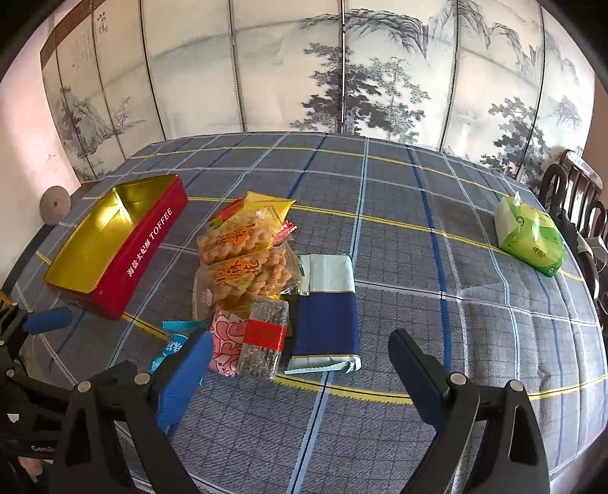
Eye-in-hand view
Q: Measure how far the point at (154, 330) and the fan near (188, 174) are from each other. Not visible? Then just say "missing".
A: missing
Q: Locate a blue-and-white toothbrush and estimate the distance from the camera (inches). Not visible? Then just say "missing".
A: missing
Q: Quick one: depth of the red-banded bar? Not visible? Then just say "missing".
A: ~6 inches
